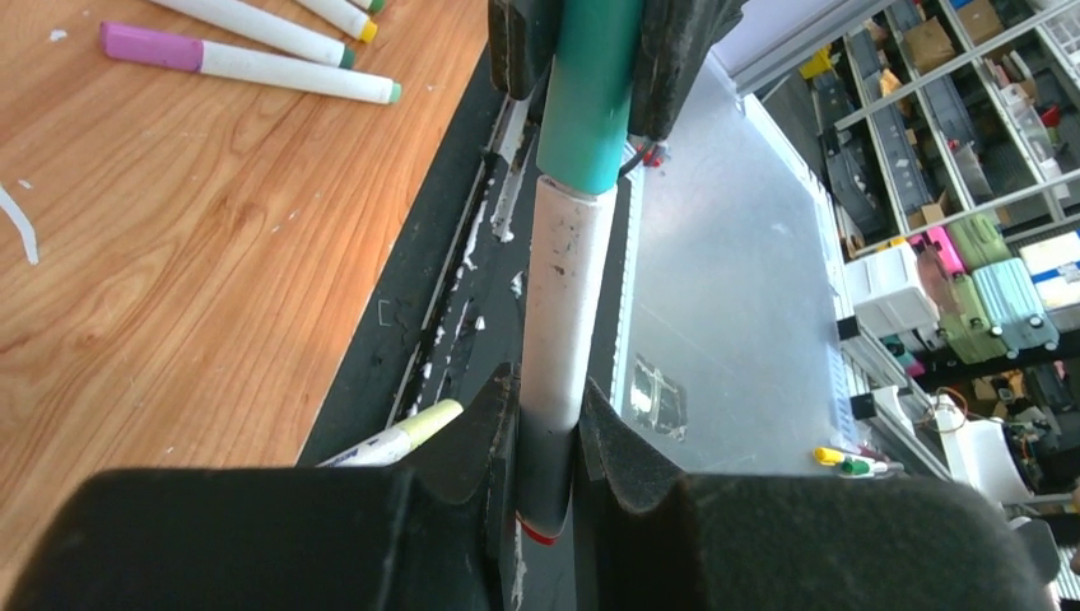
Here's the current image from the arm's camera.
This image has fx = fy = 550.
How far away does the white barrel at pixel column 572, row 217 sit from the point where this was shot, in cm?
8.2 centimetres
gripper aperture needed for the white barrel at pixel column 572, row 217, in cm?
1.2 centimetres
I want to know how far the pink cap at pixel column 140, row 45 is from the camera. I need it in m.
0.200 metres
